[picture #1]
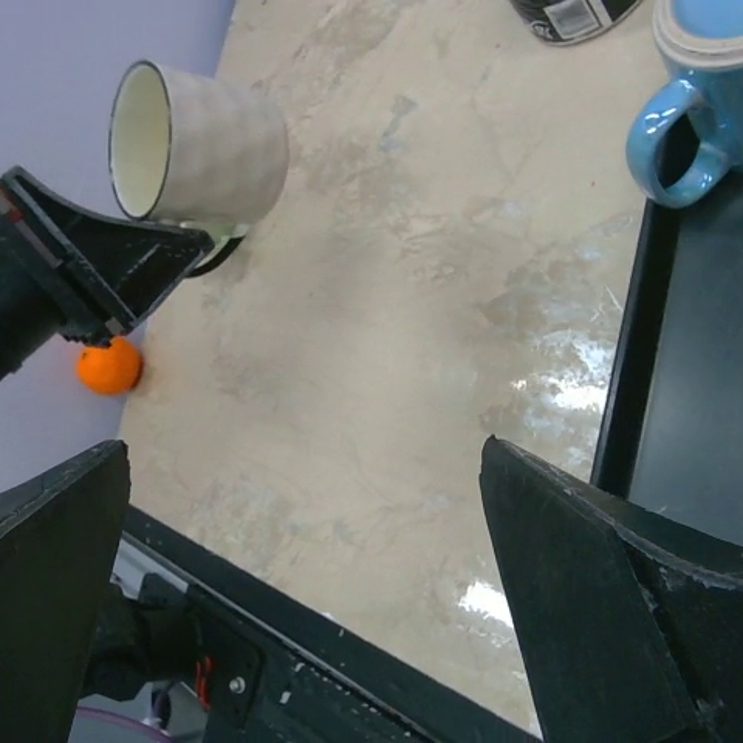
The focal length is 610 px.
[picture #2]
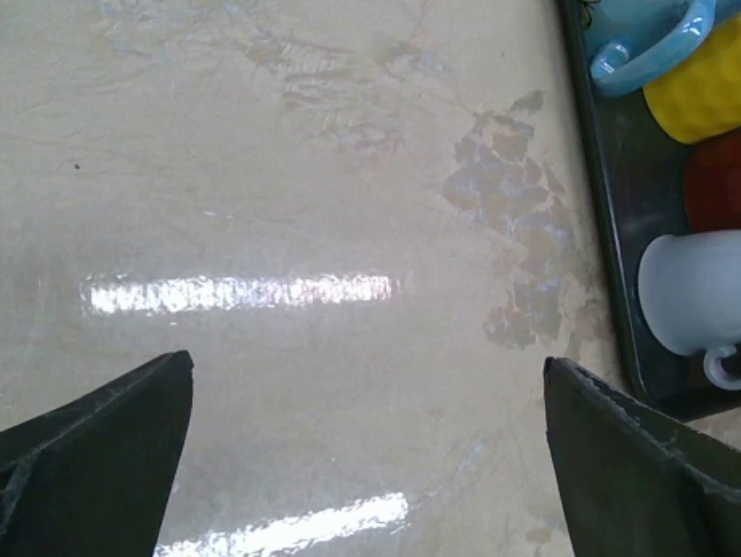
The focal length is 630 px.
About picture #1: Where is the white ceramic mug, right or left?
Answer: left
